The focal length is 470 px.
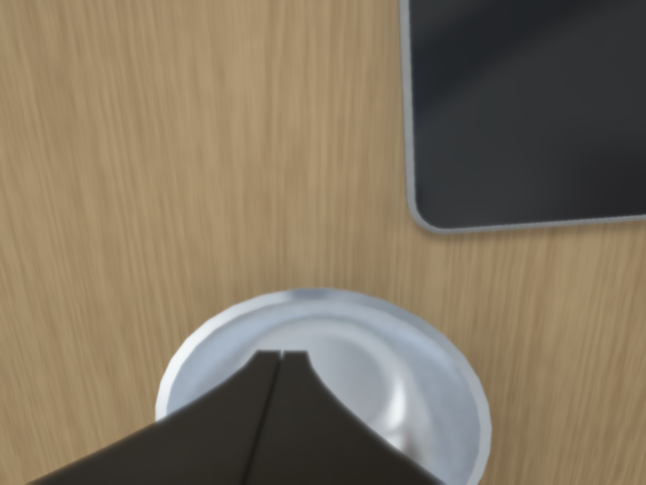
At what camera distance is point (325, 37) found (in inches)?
4.93

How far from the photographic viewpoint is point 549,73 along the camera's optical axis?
11.7 centimetres

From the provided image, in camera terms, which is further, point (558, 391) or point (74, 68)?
point (558, 391)

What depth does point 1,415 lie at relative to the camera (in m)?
0.18

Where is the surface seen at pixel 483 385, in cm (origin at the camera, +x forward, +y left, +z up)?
(15.9, -5.4, -4.8)

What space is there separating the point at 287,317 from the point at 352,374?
30 millimetres

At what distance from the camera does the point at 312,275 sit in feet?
0.49

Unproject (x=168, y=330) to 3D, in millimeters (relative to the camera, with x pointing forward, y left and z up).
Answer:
(159, 52, -30)

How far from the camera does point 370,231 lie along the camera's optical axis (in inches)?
5.62

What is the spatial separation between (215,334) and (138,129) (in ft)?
0.20

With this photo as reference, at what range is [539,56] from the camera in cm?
11.6

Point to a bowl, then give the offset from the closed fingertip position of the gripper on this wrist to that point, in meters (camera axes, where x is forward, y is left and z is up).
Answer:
(356, 366), offset (0.054, -0.019, -0.012)

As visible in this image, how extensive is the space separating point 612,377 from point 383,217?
3.67 inches

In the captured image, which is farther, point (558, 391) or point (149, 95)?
point (558, 391)

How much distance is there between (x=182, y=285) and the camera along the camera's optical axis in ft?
0.50

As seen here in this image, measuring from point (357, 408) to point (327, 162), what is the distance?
0.273 feet

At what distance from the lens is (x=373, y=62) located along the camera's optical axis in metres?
0.13
